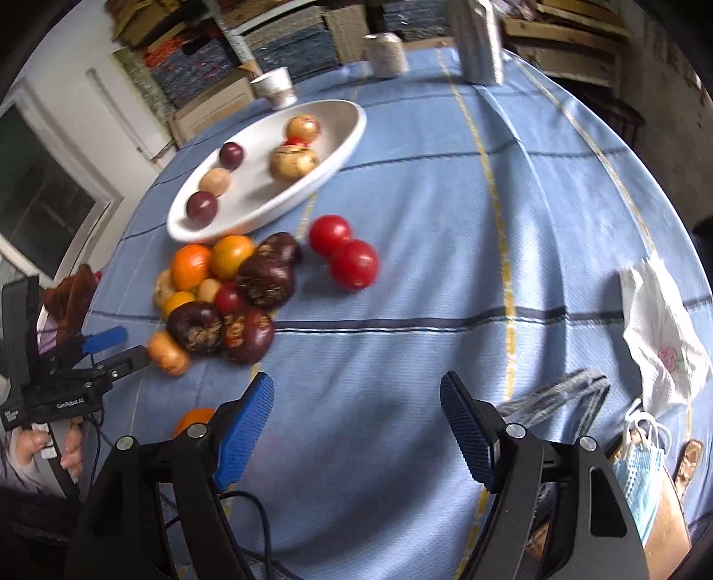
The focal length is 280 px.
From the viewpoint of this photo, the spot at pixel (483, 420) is 7.6 cm away.
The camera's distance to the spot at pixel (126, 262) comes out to 35.2 cm.
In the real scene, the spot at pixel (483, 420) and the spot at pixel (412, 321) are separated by 8.4 cm, point to point.
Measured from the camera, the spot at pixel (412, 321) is 15.5 cm away.
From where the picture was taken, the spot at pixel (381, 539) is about 9.8 cm away.
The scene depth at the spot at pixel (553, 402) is 9.9 cm.
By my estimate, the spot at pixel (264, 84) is 38.0 cm from the camera.
